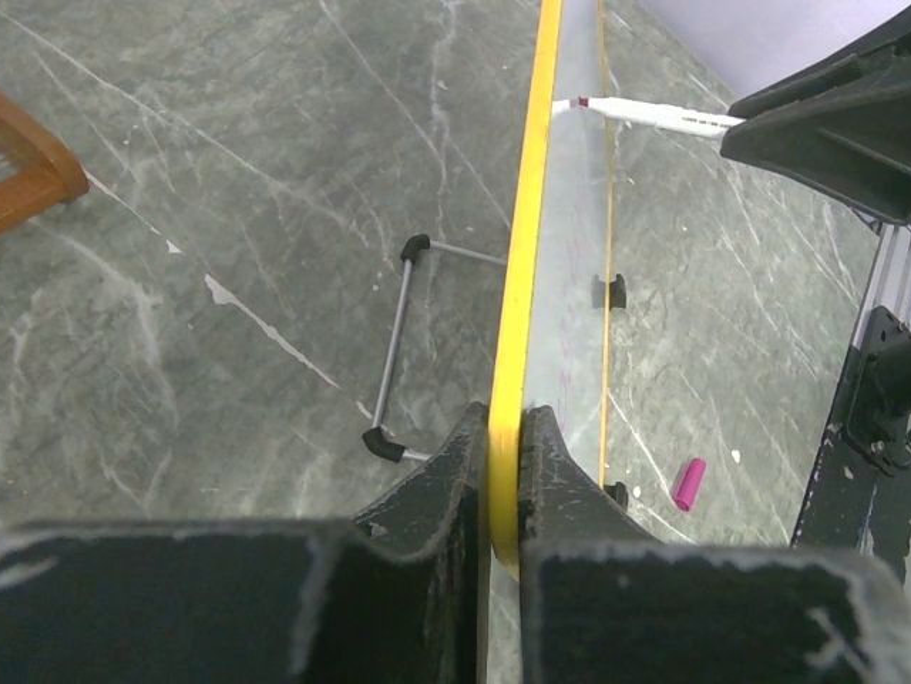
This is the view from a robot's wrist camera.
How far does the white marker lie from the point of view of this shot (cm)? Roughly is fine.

25 cm

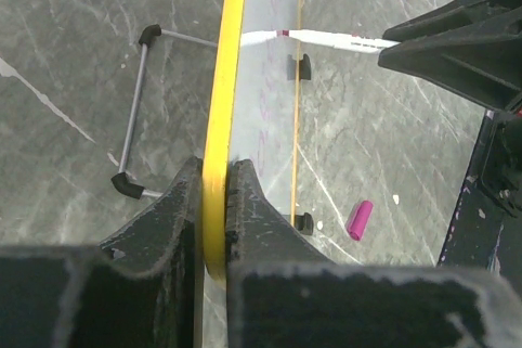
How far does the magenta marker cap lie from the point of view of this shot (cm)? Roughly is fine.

44 cm

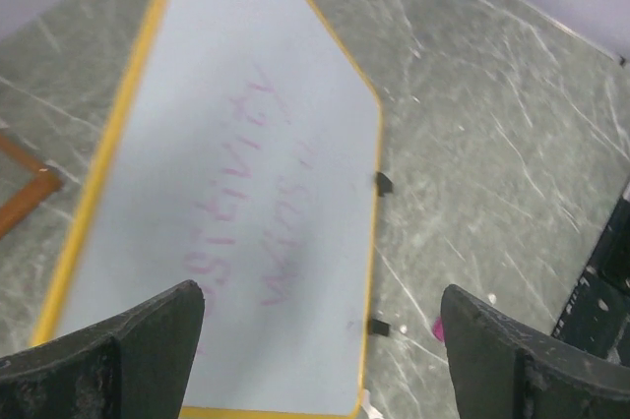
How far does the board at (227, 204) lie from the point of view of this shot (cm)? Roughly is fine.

26 cm

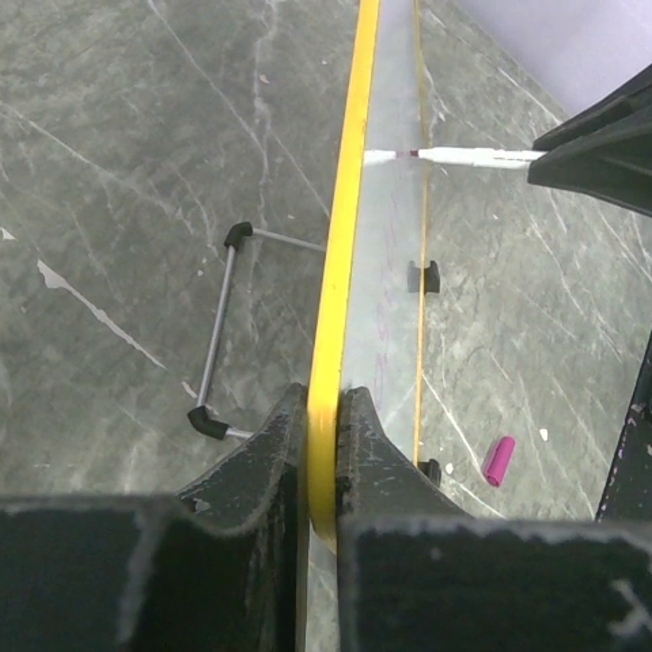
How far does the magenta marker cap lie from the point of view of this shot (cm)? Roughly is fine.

46 cm

